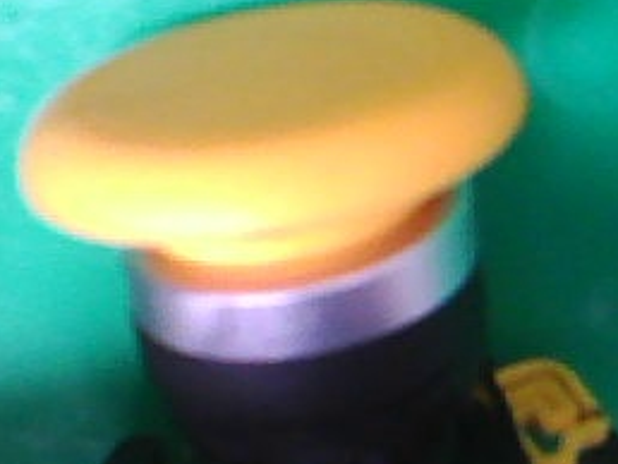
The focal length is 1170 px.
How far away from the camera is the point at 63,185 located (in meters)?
0.093

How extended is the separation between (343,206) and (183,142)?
0.043 ft

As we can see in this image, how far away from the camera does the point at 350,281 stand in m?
0.090

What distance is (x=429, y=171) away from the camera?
8.9 centimetres

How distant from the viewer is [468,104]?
9.2 cm

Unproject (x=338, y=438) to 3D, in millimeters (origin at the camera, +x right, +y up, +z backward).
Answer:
(2, -16, -94)

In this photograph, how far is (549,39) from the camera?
0.113 meters

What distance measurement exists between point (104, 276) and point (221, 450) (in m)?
0.028

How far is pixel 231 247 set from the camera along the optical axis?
9.1cm

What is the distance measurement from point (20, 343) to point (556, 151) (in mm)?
58

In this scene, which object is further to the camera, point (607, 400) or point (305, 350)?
point (607, 400)

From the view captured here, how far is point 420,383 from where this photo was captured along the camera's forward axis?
9.4 cm

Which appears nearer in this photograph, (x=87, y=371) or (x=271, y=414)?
(x=271, y=414)

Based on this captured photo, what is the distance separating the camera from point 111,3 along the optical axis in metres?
0.109

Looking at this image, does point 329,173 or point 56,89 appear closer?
point 329,173

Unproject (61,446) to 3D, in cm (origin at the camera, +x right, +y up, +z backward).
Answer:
(-2.6, -2.3, -12.7)

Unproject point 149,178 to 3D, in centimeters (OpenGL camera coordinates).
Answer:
(-1.2, 0.4, -8.8)

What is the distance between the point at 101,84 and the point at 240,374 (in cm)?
2.7

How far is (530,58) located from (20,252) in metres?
0.054

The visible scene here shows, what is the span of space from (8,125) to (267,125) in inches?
1.38

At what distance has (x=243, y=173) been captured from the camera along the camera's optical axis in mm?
86
